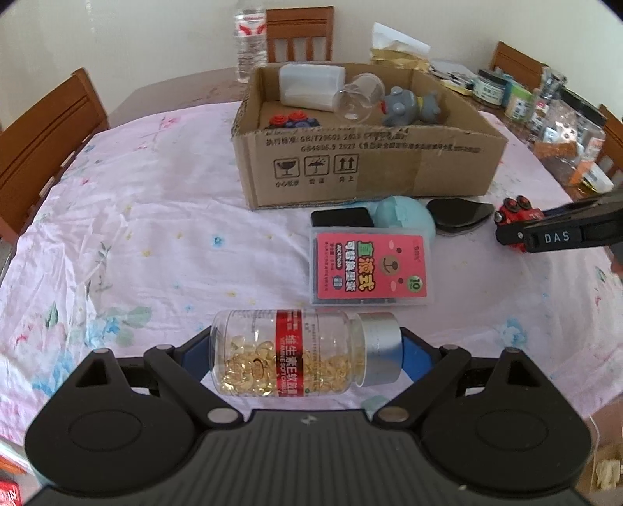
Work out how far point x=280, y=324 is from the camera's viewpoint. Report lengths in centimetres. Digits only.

12.7

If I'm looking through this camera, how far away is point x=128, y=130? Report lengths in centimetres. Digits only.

37.8

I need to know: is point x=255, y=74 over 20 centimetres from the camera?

Yes.

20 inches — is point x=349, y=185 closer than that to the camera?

Yes.

